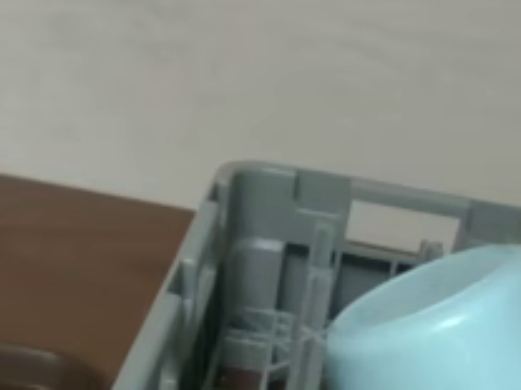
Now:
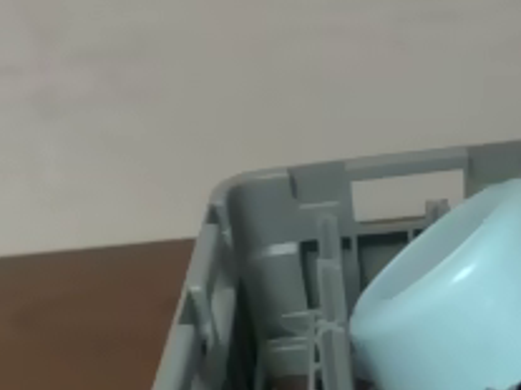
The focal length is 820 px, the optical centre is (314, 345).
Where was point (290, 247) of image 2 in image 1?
[275, 245]
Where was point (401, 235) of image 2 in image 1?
[383, 264]
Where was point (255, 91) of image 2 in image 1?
[276, 84]
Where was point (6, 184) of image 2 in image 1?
[0, 98]
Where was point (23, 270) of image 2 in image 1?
out of view
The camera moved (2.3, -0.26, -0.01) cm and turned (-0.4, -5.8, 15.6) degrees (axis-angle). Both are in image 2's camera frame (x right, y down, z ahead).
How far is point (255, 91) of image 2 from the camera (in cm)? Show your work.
Match in image 1: (276, 84)
Lens distortion: small
With the camera's turn undone = (276, 84) rotated by (0.4, 5.8, -15.6) degrees = (289, 87)
Parallax in x = 289 - 255 = 34 px
Pixels from centre = 289 - 314 = -25 px
Depth = (focal length * move right - pixels from centre * move ahead) / parallax = (820 * 2.3 - (-25) * (-0.01)) / 34 = (1886 - 0.25) / 34 = 1885.75 / 34 = 55.5 cm
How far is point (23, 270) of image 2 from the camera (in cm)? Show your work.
Match in image 1: out of view, so can't triangulate
Estimated depth ~ 60.9 cm
